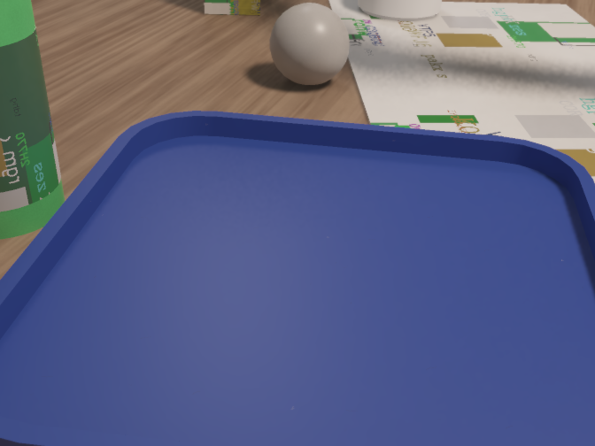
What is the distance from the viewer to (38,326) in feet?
0.975

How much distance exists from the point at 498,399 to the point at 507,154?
19.5 centimetres

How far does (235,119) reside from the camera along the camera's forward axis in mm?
439

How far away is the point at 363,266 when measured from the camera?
33.6 cm

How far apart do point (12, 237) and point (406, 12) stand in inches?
16.83

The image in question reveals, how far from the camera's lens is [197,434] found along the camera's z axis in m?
0.251

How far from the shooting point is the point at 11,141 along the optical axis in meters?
0.338

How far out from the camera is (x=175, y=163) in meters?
0.417

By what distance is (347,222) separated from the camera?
36.8cm

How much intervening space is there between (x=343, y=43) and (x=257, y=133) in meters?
0.112

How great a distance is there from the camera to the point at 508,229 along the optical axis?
36.5 centimetres

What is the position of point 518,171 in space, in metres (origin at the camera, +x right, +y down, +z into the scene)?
(0.127, -0.030, 0.419)

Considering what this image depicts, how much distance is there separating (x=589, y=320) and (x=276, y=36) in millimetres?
297

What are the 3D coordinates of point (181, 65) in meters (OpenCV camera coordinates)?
(-0.088, -0.119, 0.562)

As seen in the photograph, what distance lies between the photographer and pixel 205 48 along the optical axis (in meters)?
0.596

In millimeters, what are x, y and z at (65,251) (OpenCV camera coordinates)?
(-105, 13, 342)

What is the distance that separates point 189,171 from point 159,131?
42 mm
